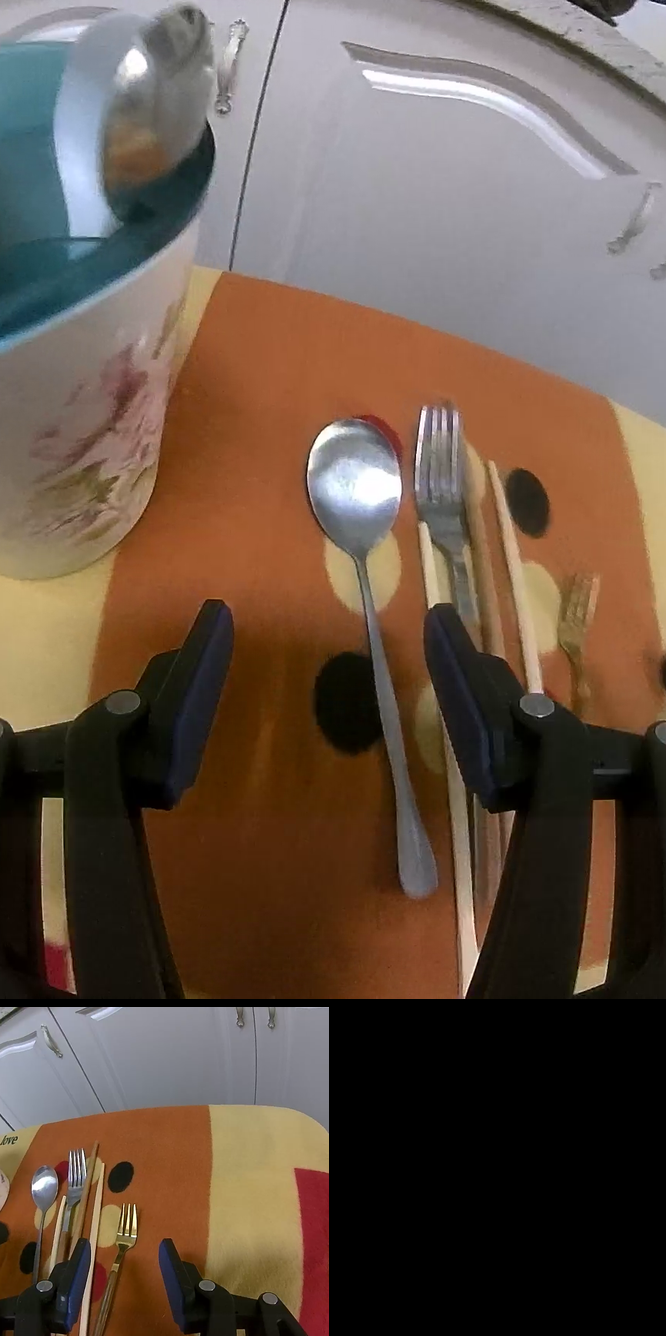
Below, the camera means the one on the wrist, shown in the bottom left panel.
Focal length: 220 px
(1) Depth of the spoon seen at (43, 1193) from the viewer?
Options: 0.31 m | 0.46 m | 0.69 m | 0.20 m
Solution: 0.20 m
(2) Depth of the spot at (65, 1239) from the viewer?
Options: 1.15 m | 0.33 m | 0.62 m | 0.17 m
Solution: 0.17 m
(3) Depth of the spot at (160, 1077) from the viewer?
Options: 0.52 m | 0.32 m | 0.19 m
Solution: 0.52 m
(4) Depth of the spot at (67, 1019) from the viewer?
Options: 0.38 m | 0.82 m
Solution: 0.38 m
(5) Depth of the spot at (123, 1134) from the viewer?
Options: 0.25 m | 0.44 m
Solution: 0.25 m
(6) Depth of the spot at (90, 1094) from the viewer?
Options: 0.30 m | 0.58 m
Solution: 0.58 m
